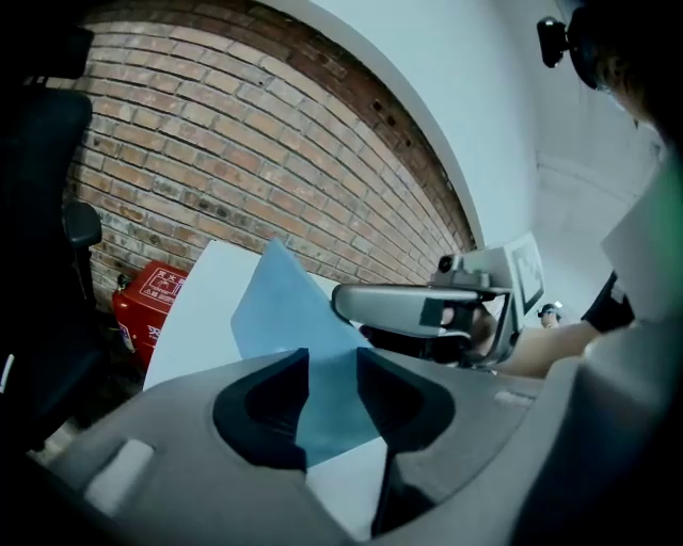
[request] Camera-to-point at <232, 193> range? Tell me briefly.
[reply] About 419 millimetres.
[request] Would you say the point at <296, 124> sits under 850 millimetres away from the camera?
[reply] Yes.
[request] the depth at the point at <232, 238>? Answer in a sentence.
[reply] Its depth is about 485 millimetres.
